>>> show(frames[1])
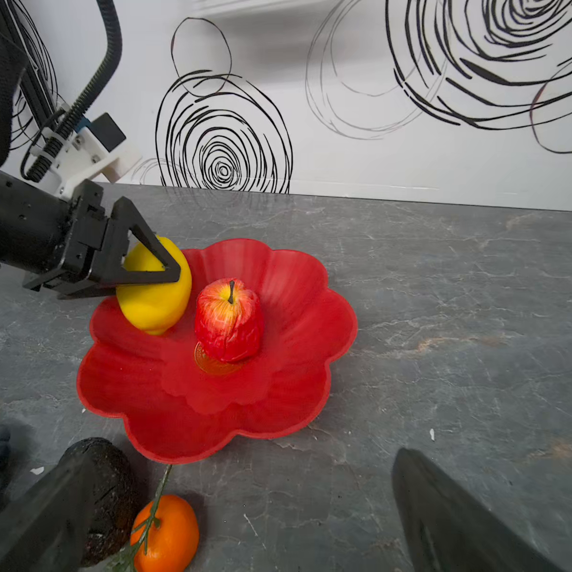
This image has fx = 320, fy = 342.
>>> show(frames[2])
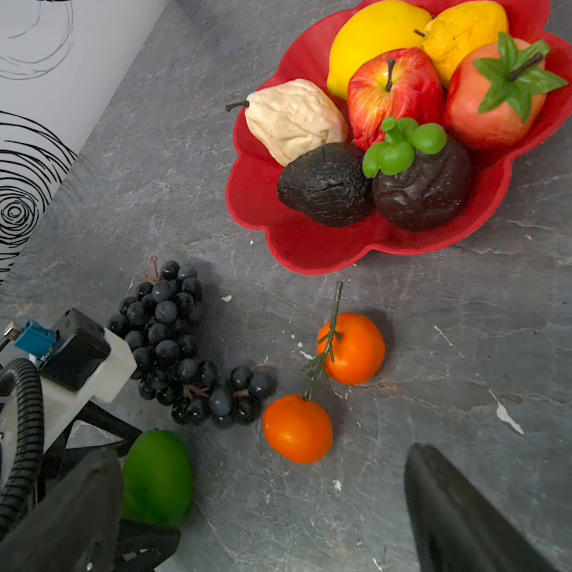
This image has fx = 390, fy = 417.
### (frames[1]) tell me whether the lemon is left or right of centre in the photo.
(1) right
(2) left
(2)

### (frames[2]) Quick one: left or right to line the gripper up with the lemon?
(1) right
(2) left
(1)

